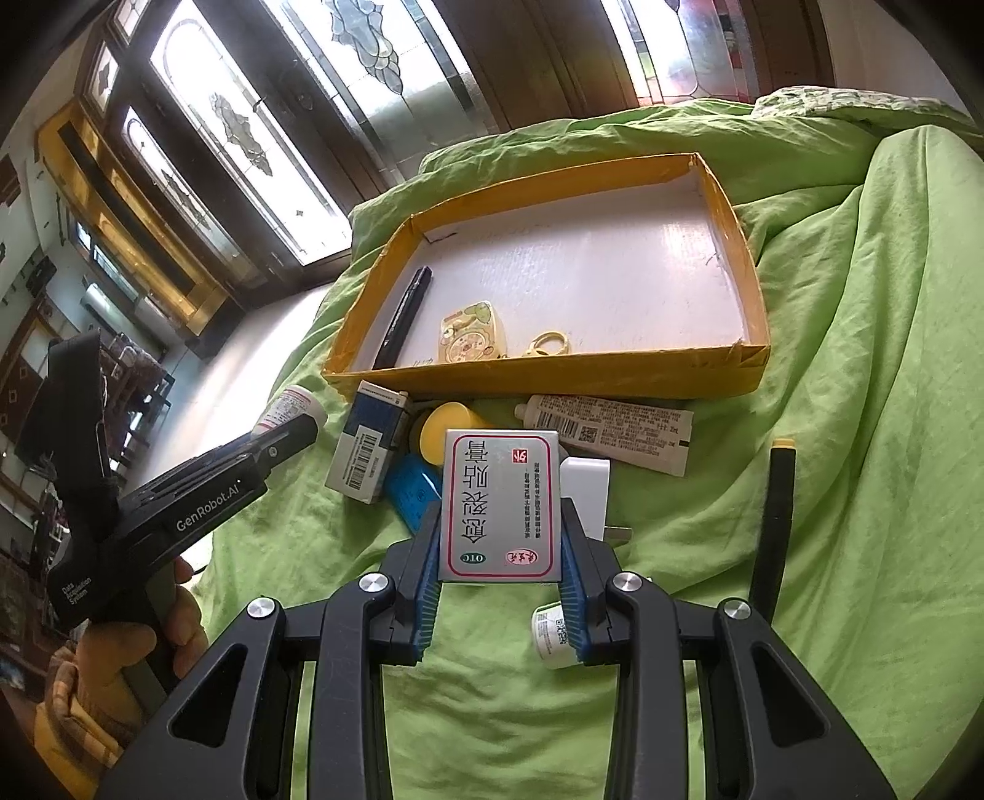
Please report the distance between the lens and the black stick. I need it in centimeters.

12.7

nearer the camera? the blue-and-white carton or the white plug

white plug

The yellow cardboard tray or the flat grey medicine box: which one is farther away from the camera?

yellow cardboard tray

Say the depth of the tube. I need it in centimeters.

20.5

